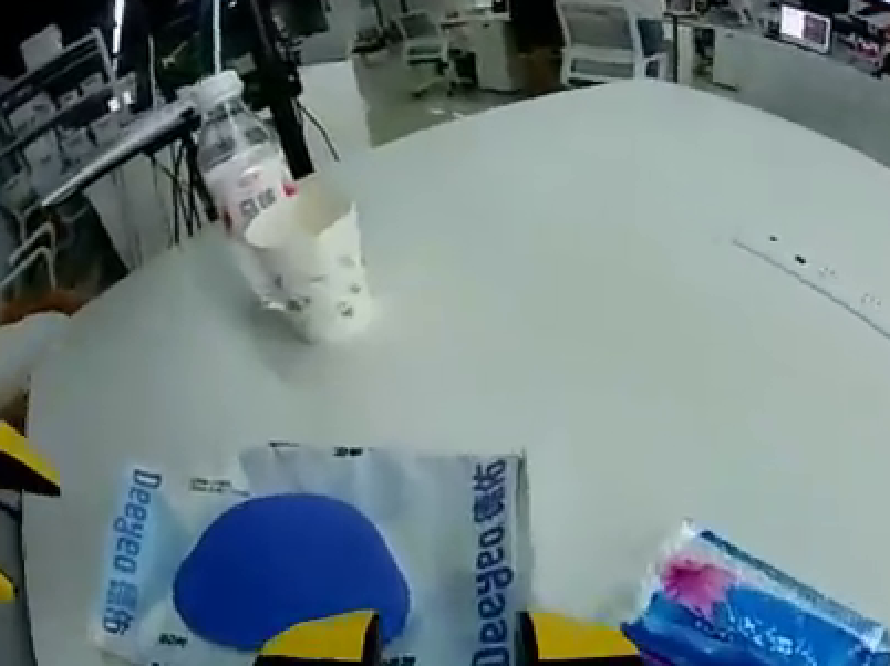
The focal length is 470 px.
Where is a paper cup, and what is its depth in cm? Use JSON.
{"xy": [304, 240], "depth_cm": 22.5}
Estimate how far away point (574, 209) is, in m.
0.360
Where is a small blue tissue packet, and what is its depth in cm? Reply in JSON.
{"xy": [747, 649], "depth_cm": 11.5}
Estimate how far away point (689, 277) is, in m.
0.281
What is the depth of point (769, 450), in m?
0.189
